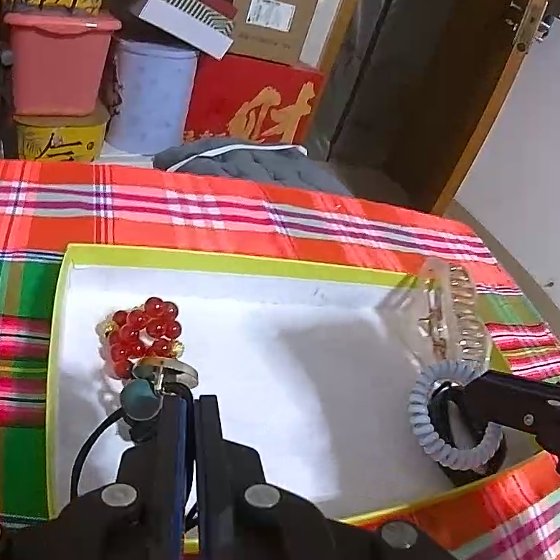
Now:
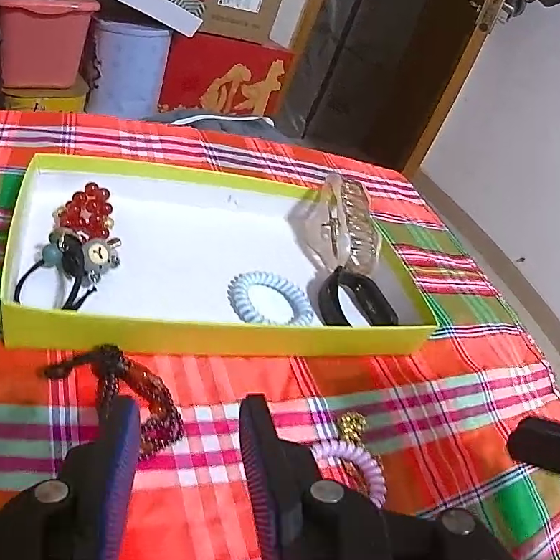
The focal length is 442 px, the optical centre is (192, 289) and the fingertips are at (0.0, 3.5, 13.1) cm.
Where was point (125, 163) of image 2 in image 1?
[188, 252]
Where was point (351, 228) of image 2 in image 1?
[463, 334]
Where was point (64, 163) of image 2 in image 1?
[108, 256]
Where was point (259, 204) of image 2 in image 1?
[348, 296]
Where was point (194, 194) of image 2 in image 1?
[272, 289]
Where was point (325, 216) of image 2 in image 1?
[424, 308]
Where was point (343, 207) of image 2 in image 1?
[453, 304]
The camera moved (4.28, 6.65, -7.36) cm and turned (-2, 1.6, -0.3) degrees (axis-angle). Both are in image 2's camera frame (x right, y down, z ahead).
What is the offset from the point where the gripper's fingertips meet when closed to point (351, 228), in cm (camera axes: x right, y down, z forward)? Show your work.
In image 1: (463, 334)
Lens distortion: too large to triangulate
Depth ≈ 32.0 cm
Right of the camera ≈ 12.2 cm
Down from the camera ≈ -4.7 cm
From the fingertips = (right, down, depth) - fingertips = (12.2, -4.7, 32.0) - (0.0, 3.5, 13.1) = (12.2, -8.2, 18.9) cm
Between the fingers? no
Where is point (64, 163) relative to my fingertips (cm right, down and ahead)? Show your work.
In image 1: (108, 256)
Lens distortion: too large to triangulate
Depth ≈ 30.6 cm
Right of the camera ≈ -9.4 cm
Down from the camera ≈ -9.3 cm
From the fingertips = (right, down, depth) - fingertips = (-9.4, -9.3, 30.6) - (0.0, 3.5, 13.1) = (-9.4, -12.8, 17.5) cm
Between the fingers? no
